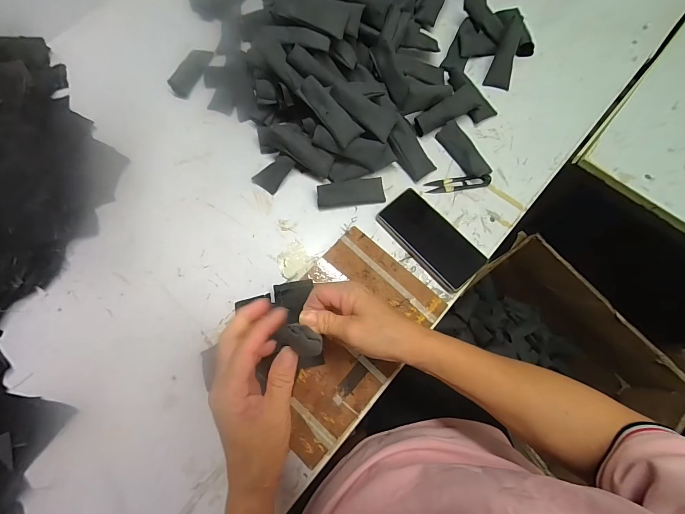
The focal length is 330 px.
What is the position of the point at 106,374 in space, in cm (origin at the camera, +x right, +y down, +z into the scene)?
(-31.9, 15.8, 44.9)

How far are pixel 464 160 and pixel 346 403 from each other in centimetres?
39.7

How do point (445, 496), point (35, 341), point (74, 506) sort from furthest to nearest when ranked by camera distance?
point (35, 341), point (74, 506), point (445, 496)

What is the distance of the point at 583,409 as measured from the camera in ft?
0.90

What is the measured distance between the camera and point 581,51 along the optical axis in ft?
1.93

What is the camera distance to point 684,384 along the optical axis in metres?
0.65

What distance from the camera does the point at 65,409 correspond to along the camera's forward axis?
43.6 cm

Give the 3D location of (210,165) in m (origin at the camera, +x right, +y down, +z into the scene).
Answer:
(-0.216, -0.150, 0.545)

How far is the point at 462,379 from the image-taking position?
11.58 inches

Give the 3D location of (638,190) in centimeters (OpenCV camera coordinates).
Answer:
(44.9, -10.1, 50.5)

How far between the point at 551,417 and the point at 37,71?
0.88m

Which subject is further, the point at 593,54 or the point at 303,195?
the point at 593,54

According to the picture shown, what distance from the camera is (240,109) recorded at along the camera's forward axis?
0.56 m

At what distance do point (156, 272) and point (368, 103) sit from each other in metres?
0.40

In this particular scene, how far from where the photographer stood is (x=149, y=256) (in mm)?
499

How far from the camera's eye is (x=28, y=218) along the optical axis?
47.2 centimetres

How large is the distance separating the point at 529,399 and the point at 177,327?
43.2 centimetres

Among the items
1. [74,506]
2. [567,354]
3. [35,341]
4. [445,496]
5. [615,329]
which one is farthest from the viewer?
[567,354]

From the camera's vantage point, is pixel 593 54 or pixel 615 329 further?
pixel 615 329

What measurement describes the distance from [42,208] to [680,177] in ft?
3.17

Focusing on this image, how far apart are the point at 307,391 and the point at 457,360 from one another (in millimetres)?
214

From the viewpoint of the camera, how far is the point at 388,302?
1.505 feet

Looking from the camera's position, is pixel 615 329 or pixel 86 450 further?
pixel 615 329
